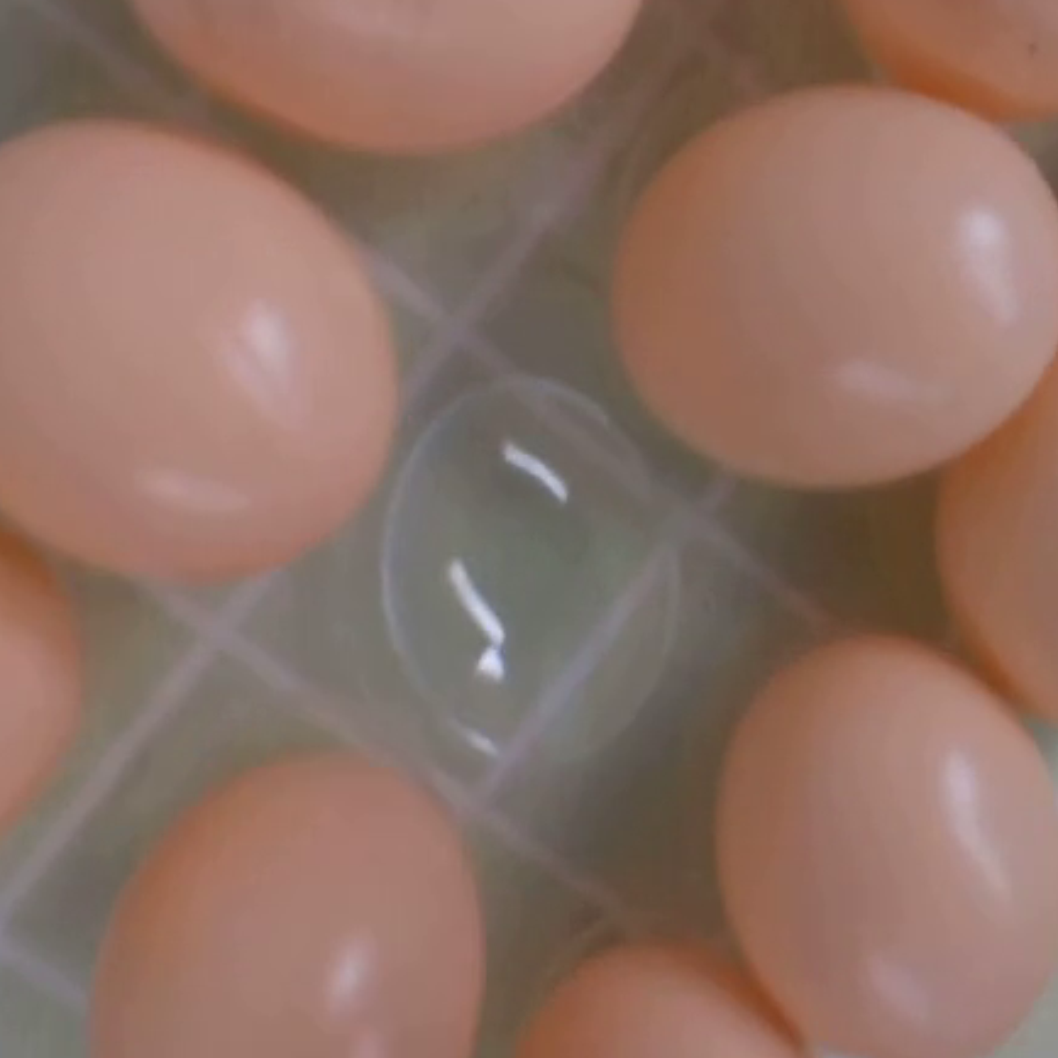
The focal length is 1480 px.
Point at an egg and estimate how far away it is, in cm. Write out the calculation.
Location: (844, 279)
Edges: (842, 86), (842, 485)
Size in pixels = 485 − 86 = 399 px
Actual size ≈ 4.6 cm
Distance from the camera = focal length × actual size ÷ size in pixels = 1480 × 4.6 ÷ 399 = 17.1 cm
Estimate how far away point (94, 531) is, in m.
0.152
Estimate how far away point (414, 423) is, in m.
0.193
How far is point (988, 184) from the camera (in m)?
0.167
